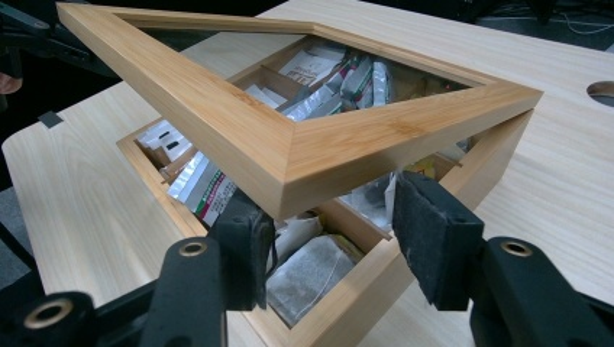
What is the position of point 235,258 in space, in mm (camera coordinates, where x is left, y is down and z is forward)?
(16, 19, 70)

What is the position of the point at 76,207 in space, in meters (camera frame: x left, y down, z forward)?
(0.238, 0.035, 0.322)

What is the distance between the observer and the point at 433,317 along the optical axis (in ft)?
0.674

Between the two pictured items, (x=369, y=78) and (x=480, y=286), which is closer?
(x=480, y=286)

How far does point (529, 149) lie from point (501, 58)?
0.169 meters

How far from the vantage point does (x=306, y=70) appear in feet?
1.000

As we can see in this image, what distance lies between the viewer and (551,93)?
339 millimetres

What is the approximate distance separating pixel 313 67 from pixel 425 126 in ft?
0.729

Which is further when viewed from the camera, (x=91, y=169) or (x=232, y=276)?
(x=91, y=169)

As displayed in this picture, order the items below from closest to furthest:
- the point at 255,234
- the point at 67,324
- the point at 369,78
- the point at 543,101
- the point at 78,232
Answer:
the point at 67,324, the point at 255,234, the point at 369,78, the point at 78,232, the point at 543,101

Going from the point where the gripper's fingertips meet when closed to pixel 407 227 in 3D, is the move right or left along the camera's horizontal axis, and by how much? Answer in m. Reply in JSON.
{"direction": "right", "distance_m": 0.019}

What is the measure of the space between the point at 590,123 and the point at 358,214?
0.919ft

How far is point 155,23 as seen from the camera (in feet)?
0.713

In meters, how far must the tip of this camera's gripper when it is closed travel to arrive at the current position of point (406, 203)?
0.031

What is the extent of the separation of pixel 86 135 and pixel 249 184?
1.427 ft

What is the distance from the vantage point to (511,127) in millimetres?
209

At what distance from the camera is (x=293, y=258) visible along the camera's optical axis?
0.187 metres

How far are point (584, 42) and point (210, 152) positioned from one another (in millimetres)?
2006

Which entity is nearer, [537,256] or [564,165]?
[537,256]

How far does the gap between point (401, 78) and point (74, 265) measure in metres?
0.328

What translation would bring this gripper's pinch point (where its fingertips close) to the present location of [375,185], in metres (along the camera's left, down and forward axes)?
(-0.040, 0.002, 0.111)

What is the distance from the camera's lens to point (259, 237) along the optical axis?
73 mm

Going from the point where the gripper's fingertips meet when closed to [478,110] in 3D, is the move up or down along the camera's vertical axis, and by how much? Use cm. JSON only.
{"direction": "up", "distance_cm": 3.7}

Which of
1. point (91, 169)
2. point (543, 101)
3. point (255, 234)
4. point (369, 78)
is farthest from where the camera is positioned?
point (91, 169)

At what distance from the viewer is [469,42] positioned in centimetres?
43.1

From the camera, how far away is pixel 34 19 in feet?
0.680

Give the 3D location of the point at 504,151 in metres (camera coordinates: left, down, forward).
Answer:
(-0.139, -0.015, 0.219)
